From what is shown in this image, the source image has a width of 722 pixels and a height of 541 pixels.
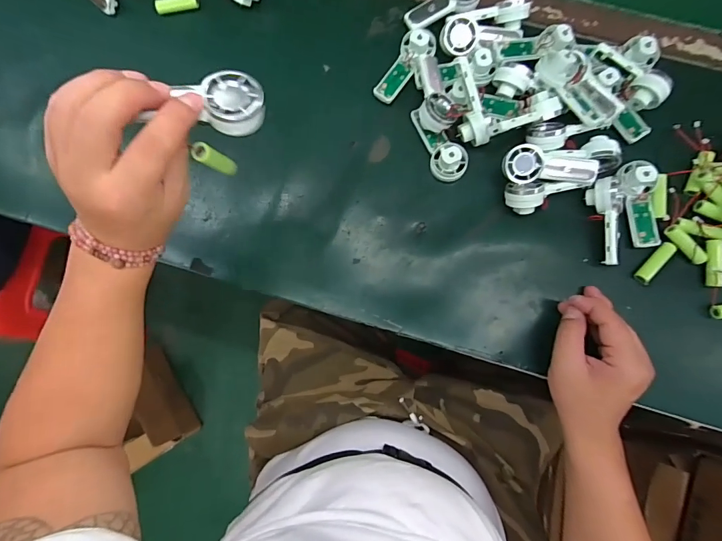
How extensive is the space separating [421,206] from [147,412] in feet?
2.821

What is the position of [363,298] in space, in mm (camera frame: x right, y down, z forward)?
(3, 32, 449)

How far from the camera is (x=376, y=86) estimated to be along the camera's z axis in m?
0.465

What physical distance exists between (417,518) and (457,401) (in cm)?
21.2

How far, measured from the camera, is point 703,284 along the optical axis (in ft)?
1.406

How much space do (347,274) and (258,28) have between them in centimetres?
32.8

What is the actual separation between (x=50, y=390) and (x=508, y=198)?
0.456 m

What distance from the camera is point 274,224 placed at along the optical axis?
1.528ft

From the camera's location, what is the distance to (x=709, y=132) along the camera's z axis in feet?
1.441

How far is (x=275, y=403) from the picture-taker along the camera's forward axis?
1.783 ft

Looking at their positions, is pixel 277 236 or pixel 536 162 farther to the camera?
pixel 277 236

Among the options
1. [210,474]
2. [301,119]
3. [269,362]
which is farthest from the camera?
[210,474]

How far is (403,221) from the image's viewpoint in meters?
0.456

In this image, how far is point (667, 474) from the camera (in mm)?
541

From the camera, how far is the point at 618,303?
44.0cm

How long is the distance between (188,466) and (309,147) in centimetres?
103.0

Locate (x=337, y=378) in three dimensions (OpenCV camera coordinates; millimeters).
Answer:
(-33, 150, 554)

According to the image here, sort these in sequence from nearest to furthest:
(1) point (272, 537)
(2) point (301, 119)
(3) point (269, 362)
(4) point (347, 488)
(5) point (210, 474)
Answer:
(1) point (272, 537) < (4) point (347, 488) < (2) point (301, 119) < (3) point (269, 362) < (5) point (210, 474)

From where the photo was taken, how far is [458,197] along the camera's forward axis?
1.490 feet

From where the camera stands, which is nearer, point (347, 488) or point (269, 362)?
point (347, 488)

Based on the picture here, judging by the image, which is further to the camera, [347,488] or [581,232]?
[581,232]

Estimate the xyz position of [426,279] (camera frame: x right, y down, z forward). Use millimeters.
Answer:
(72, 10, 443)

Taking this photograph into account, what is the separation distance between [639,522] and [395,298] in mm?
307
